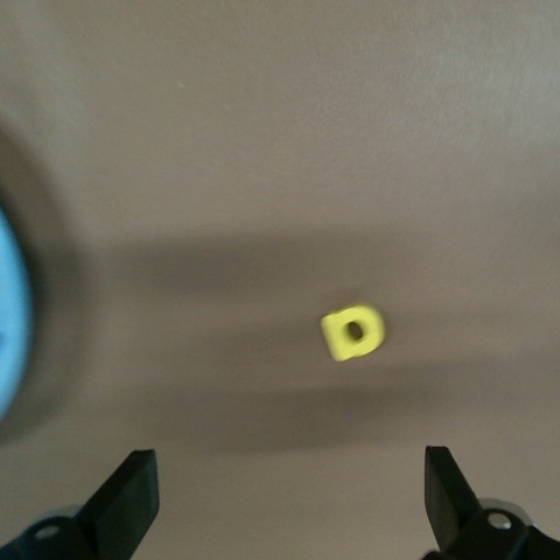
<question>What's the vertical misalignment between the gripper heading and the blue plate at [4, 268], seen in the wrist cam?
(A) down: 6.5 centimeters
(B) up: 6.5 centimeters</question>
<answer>(B) up: 6.5 centimeters</answer>
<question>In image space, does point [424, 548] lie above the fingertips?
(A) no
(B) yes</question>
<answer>(A) no</answer>
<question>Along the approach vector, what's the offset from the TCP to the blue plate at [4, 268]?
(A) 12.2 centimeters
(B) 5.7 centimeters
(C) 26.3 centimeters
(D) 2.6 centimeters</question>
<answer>(B) 5.7 centimeters</answer>
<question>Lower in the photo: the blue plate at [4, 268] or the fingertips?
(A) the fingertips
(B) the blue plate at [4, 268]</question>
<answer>(A) the fingertips</answer>
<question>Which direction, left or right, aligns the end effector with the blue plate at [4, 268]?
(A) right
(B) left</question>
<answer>(B) left</answer>
